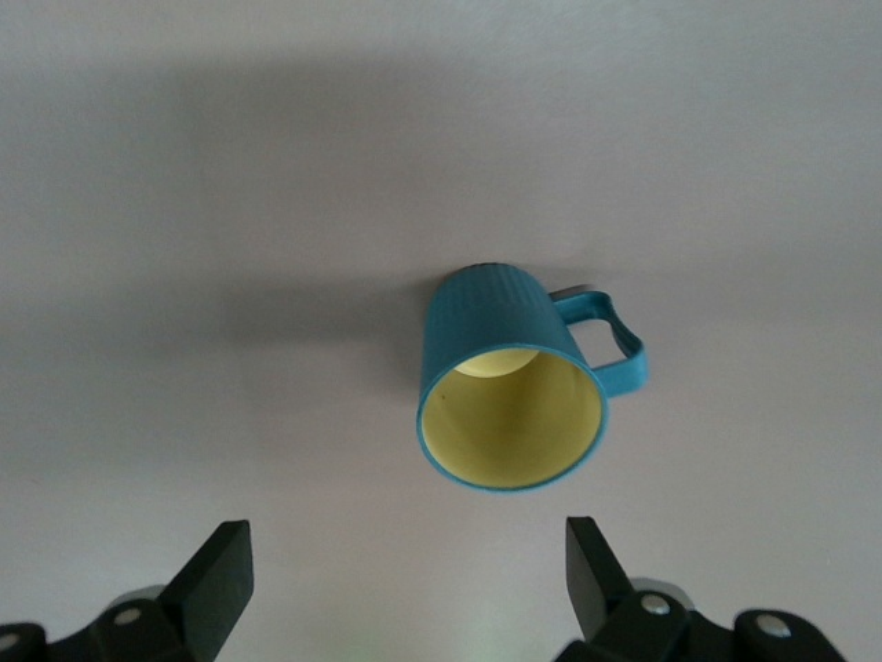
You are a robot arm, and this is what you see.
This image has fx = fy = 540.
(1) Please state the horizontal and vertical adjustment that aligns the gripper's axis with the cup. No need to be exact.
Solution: 0.05 m right; 0.00 m up
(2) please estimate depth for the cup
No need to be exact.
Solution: 0.29 m
